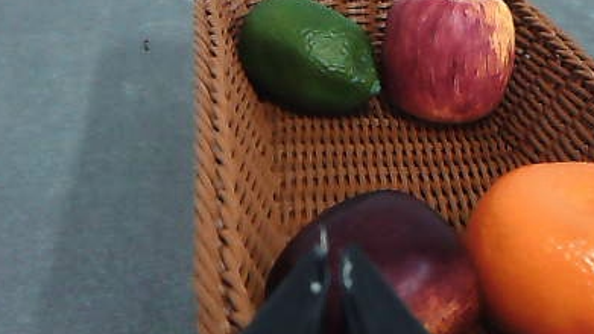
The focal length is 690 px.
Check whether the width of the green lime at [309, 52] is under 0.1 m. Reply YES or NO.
YES.
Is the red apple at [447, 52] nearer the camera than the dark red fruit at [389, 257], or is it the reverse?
The closer one is the dark red fruit.
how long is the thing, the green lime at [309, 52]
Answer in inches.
Roughly 3.3 in.
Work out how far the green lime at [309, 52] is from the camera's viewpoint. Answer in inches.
That's 13.9 in.
